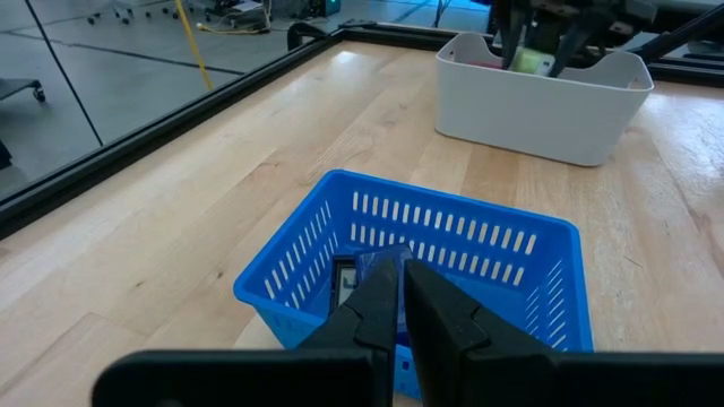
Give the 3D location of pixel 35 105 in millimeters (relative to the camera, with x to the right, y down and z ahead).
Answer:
(-2140, -659, 2356)

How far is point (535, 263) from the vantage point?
228 mm

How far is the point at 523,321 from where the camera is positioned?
0.745ft

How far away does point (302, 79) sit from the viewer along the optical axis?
558 millimetres

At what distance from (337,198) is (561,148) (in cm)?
24.6

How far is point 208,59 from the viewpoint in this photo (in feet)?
9.970

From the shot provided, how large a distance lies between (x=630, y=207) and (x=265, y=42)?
3.644 meters

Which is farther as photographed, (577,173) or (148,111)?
(148,111)

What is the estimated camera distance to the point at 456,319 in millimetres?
69

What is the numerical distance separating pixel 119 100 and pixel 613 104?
2840 mm

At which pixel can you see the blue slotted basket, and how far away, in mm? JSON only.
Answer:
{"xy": [454, 226], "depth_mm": 237}

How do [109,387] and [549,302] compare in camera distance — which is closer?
[109,387]

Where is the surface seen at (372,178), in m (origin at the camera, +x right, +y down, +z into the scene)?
(0.005, -0.019, 0.246)

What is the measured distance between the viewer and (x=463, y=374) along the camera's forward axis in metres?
0.060

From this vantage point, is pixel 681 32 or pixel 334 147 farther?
pixel 681 32

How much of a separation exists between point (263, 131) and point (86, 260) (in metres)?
0.220

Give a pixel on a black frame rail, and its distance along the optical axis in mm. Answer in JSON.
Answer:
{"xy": [171, 118], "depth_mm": 409}

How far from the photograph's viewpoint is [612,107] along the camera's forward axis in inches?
12.53

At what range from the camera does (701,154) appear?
0.397m
